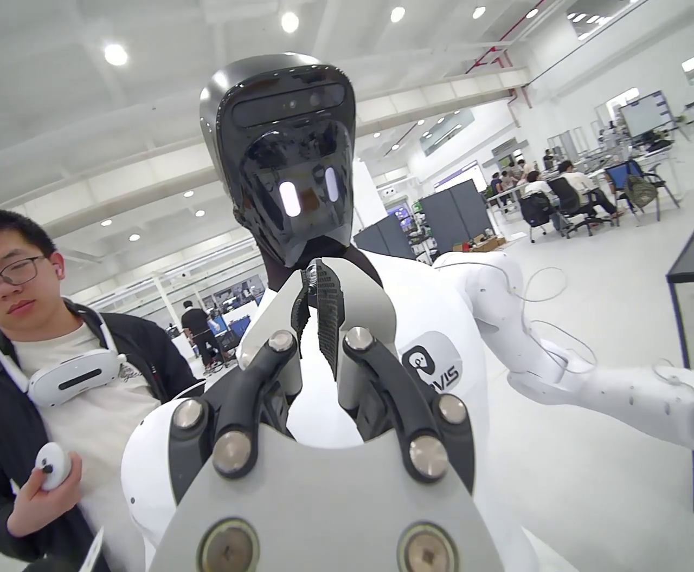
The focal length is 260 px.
**What's the depth of the surface at <426, 59> in this frame? Answer in a sentence.**
From the viewpoint of this photo, the surface at <426, 59> is 493 centimeters away.

**Is the surface at <490, 513> more remote from the camera than the surface at <458, 239>? Reply YES or NO.**
NO

**distance camera the surface at <499, 112>
Answer in a sentence.**
The z-distance from the camera to the surface at <499, 112> is 648 centimeters.

**In the actual world, the surface at <553, 123> is how far from the surface at <182, 222>? Answer in a sentence.**
distance from the surface at <553, 123> to the surface at <182, 222> is roughly 903 centimeters

